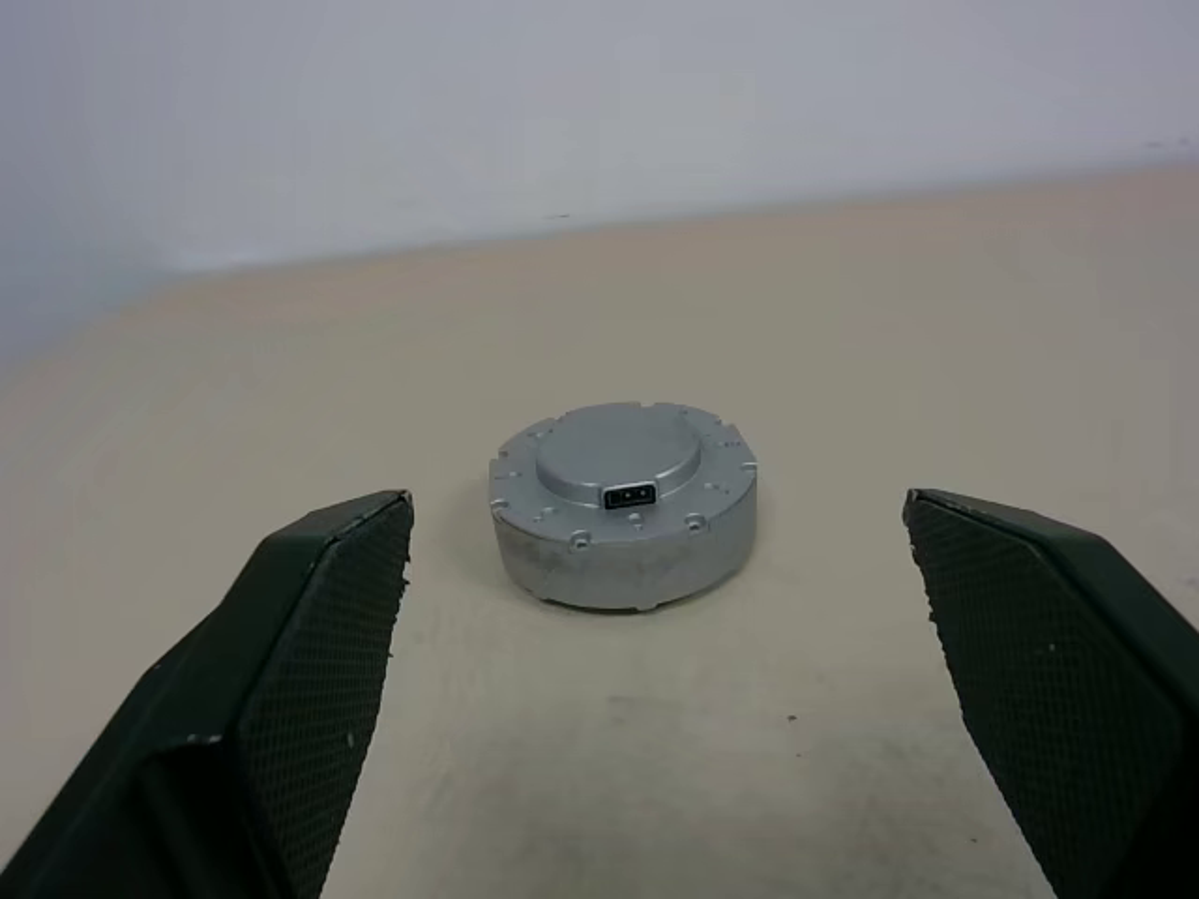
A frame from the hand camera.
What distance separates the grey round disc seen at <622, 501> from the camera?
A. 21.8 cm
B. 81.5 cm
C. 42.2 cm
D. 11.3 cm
A.
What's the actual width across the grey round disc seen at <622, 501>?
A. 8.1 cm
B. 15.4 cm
A.
